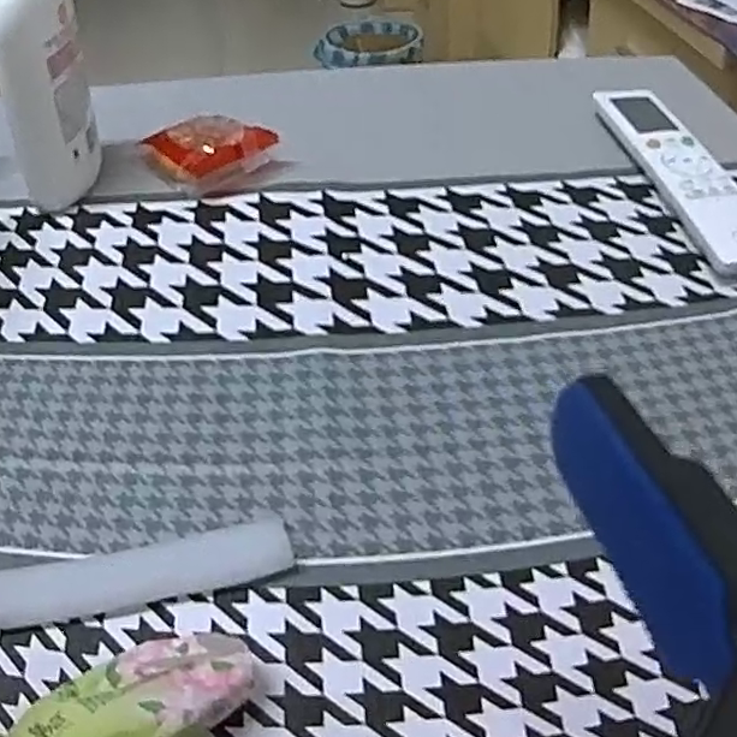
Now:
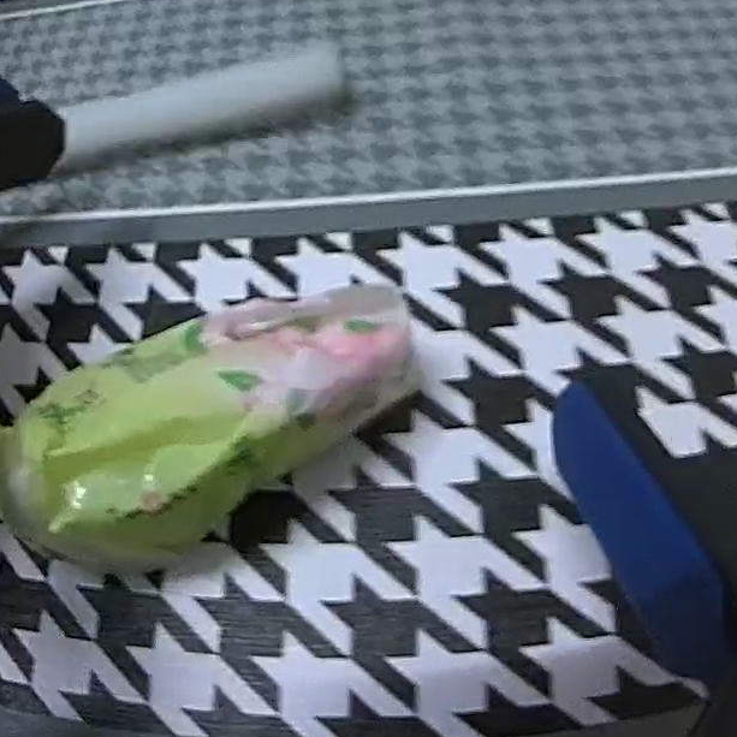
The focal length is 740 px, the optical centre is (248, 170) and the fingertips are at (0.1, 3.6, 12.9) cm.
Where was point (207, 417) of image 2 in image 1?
[136, 729]
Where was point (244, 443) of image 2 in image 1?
out of view
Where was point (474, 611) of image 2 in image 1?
out of view
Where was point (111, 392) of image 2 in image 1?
[73, 717]
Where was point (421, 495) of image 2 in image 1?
out of view
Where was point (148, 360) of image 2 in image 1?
[93, 697]
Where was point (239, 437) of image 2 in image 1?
out of view
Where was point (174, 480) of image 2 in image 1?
out of view
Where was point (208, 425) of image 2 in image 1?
[137, 734]
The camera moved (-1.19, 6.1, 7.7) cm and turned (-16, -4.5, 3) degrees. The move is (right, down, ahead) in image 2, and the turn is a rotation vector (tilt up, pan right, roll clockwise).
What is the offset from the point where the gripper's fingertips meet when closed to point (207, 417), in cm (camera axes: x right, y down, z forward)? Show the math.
In image 1: (136, 729)
Lens distortion: too large to triangulate
Depth by eye ≈ 11.5 cm
Right of the camera ≈ -0.7 cm
Down from the camera ≈ 4.0 cm
Offset = (right, down, depth) - fingertips = (-0.7, 4.0, 11.5) - (0.1, 3.6, 12.9) = (-0.8, 0.4, -1.4) cm
Between the fingers? yes
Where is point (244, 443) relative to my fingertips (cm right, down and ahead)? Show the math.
In image 1: out of view, so can't triangulate
Depth by eye ≈ 11.4 cm
Right of the camera ≈ -0.1 cm
Down from the camera ≈ 4.4 cm
Offset = (right, down, depth) - fingertips = (-0.1, 4.4, 11.4) - (0.1, 3.6, 12.9) = (-0.2, 0.8, -1.5) cm
Between the fingers? yes
